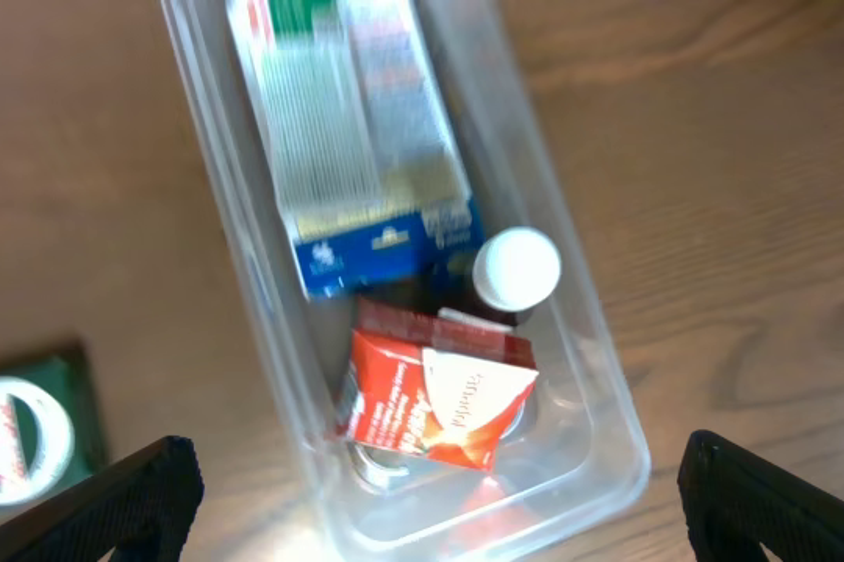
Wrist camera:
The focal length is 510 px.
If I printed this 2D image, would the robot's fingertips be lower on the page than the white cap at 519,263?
Yes.
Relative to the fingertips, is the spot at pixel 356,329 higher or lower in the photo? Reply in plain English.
In the photo, the spot at pixel 356,329 appears higher than the fingertips.
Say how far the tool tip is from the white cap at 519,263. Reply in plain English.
Right now, the white cap at 519,263 is 110 mm from the gripper tips.
